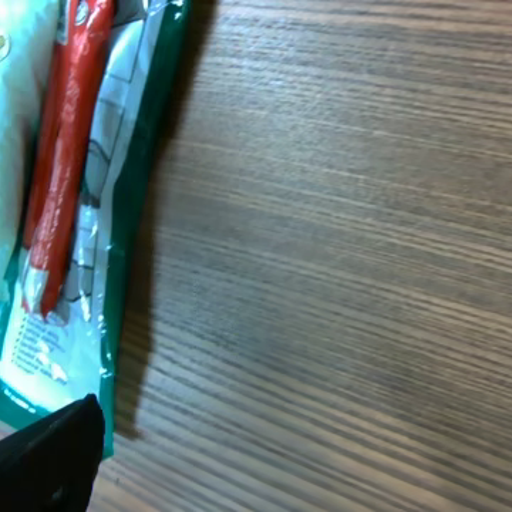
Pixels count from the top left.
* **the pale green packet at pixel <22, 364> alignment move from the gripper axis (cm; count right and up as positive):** -14, -6
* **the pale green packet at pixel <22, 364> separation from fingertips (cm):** 18
